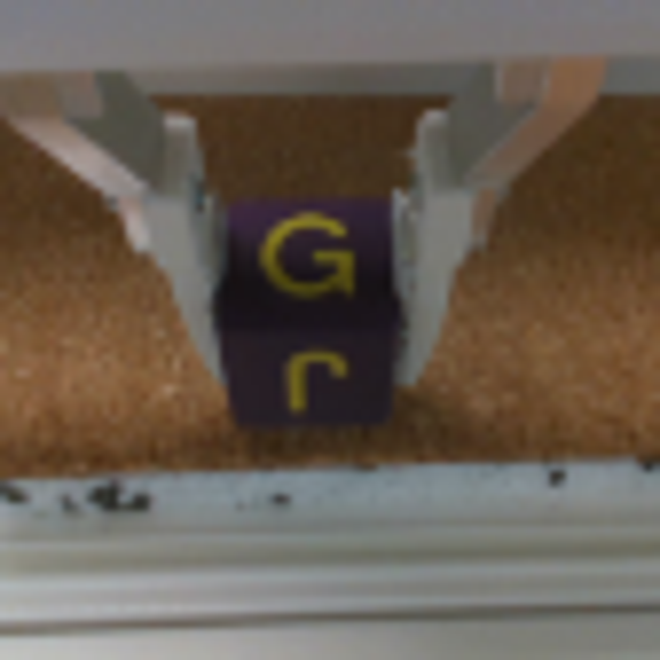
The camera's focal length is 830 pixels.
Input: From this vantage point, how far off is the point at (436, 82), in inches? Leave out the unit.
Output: 17.4
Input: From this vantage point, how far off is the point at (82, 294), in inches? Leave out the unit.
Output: 10.2
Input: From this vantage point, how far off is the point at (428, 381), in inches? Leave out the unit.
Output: 8.6
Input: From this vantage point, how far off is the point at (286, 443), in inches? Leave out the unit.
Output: 7.8
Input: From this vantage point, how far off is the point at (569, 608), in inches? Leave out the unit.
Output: 6.8
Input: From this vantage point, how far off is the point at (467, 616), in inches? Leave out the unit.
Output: 6.7
